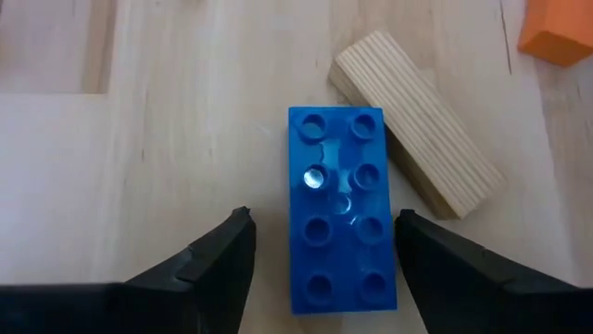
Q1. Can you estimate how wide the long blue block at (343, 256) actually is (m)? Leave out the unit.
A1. 0.030

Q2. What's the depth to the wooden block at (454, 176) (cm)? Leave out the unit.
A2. 10.3

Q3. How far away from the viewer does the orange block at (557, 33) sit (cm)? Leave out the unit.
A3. 11.8

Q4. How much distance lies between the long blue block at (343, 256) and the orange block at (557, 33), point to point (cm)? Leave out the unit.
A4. 12.3

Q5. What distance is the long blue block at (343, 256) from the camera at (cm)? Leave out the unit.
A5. 8.8

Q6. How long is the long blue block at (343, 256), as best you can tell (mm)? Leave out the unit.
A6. 61

